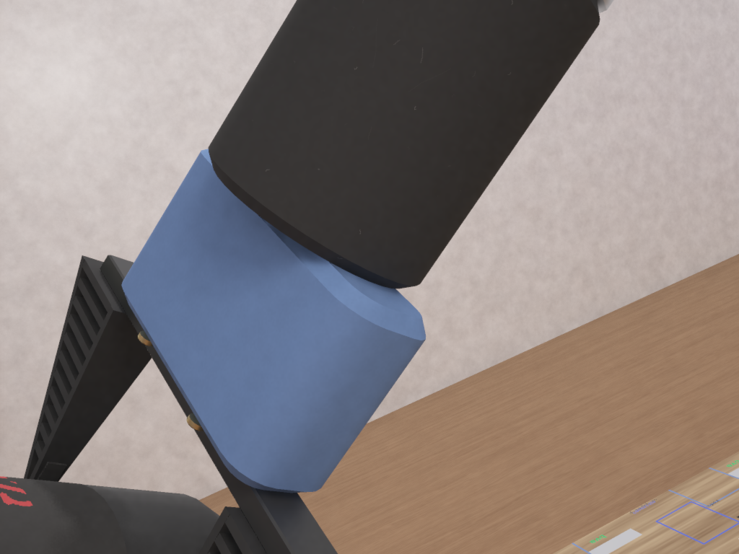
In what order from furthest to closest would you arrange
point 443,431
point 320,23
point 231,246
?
point 443,431 > point 231,246 > point 320,23

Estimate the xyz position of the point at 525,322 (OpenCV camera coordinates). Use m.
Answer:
(0.742, 0.218, 3.841)

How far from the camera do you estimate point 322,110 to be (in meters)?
0.163

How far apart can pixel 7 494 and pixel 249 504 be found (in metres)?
0.070

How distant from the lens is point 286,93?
0.547 feet

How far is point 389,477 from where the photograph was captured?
9.575ft

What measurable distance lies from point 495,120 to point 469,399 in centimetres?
334.7

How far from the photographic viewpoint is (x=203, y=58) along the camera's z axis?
3158mm

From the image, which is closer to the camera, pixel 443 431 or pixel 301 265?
pixel 301 265

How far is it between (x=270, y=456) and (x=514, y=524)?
233.5cm

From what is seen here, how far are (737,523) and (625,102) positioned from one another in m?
3.704

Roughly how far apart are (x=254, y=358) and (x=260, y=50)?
324.2 centimetres

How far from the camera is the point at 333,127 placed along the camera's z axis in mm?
162

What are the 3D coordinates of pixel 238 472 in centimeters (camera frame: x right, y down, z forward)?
(-2.8, 4.1, 17.1)

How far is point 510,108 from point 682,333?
3.563 metres

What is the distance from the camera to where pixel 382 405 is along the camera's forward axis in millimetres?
3547

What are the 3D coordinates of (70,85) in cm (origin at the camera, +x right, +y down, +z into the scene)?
(-109.7, -70.2, 296.3)

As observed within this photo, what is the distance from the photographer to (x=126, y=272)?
239mm

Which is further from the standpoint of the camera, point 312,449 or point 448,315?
point 448,315

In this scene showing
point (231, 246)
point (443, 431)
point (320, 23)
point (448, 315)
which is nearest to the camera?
point (320, 23)

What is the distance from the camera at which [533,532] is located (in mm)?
2282

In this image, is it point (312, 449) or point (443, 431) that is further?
point (443, 431)

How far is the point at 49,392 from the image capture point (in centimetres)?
24.6
